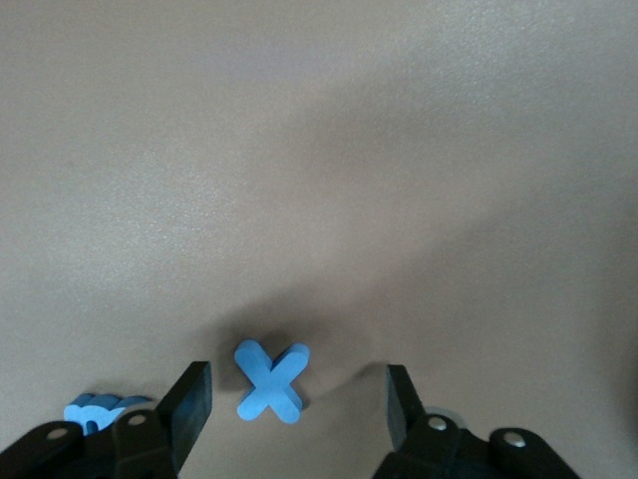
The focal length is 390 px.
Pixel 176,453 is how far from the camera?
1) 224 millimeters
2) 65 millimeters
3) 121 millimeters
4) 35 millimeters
3) 121 millimeters
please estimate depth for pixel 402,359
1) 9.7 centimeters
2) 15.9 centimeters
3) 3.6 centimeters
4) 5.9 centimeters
2) 15.9 centimeters
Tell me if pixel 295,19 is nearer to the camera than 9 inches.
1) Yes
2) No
1) Yes
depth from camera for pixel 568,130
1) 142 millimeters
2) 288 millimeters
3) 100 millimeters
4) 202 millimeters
1) 142 millimeters
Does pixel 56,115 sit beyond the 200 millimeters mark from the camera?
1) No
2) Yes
1) No
